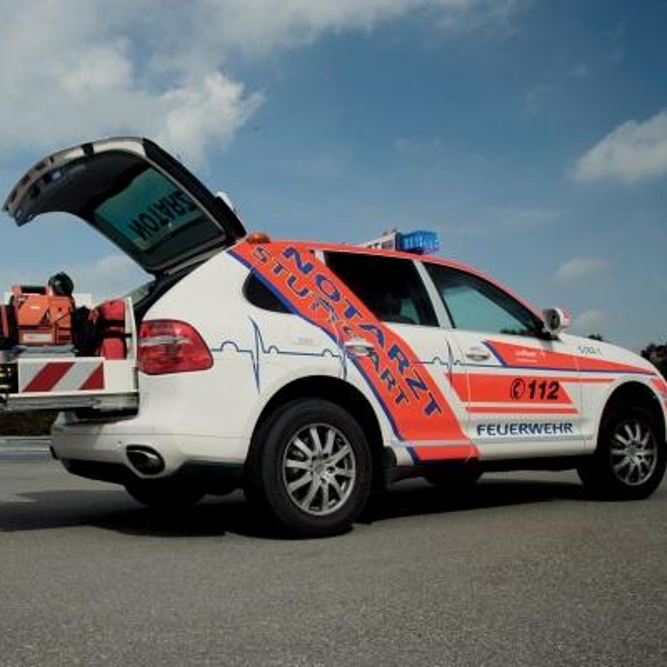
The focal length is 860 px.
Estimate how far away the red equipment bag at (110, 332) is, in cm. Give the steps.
Edges: (110, 299), (110, 359)
Real size ≈ 34.7 cm
Size in the image = 359 − 299 = 60 px
Depth = focal length × real size / size in the image = 860 × 34.7 / 60 = 497.4 cm
